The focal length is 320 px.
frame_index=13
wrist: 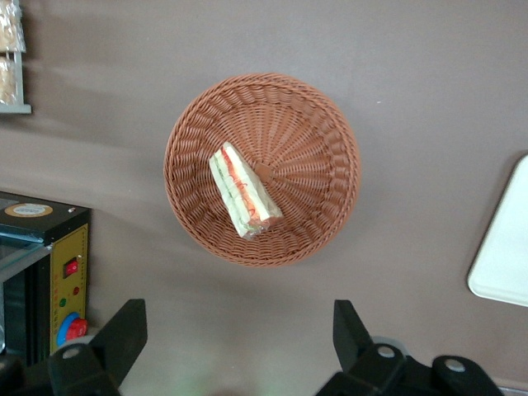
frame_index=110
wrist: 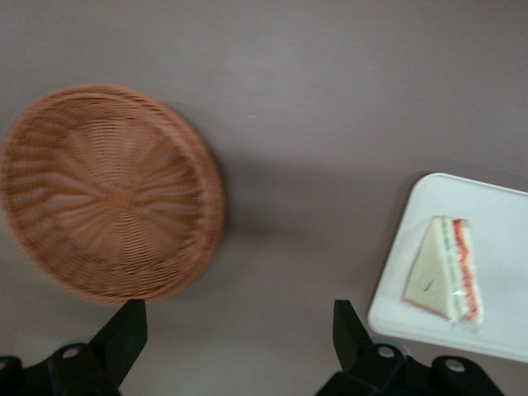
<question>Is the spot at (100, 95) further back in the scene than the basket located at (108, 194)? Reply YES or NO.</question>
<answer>NO.</answer>
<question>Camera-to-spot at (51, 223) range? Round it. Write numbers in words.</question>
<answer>Forty-five centimetres.</answer>
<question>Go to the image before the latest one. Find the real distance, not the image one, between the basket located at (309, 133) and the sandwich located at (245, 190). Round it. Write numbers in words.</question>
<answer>Fourteen centimetres.</answer>
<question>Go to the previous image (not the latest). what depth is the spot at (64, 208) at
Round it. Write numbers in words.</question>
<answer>Fifty-three centimetres.</answer>
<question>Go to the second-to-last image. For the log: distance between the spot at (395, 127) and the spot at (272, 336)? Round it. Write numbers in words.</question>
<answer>Forty-four centimetres.</answer>
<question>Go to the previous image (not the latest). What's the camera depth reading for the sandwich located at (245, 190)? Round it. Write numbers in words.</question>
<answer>Forty-four centimetres.</answer>
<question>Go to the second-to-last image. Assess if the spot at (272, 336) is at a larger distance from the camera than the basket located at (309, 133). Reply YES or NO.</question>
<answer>YES.</answer>
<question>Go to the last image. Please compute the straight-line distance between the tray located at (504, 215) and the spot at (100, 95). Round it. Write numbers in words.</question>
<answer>Fifty-seven centimetres.</answer>
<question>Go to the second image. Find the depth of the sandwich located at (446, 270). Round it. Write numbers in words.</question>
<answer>Forty-two centimetres.</answer>
